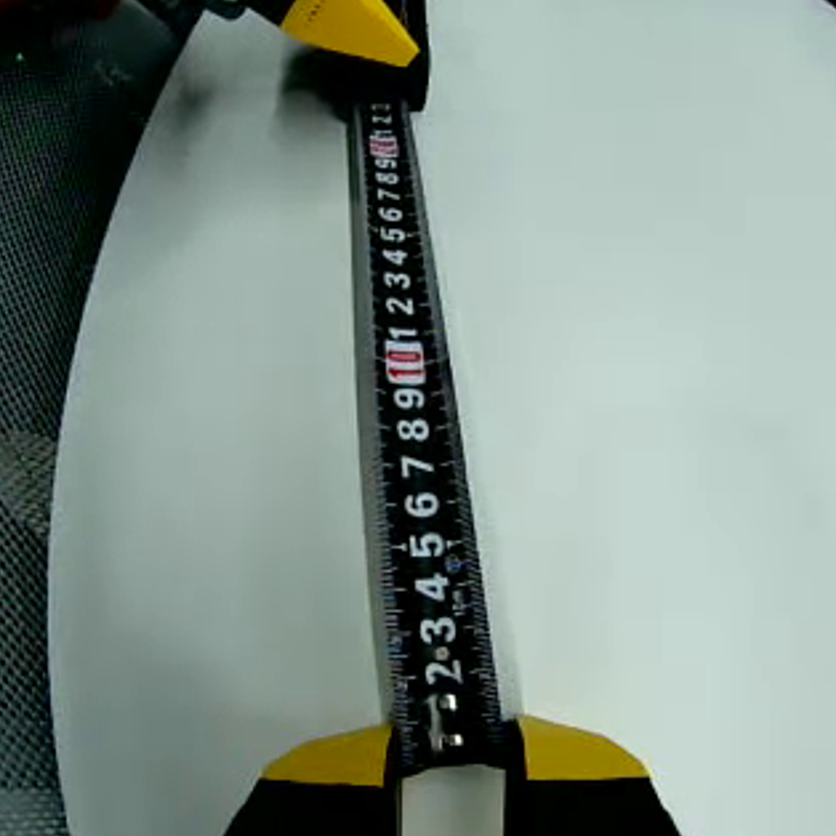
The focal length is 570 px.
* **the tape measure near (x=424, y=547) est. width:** 2.5 centimetres
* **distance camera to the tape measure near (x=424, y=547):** 12.8 centimetres
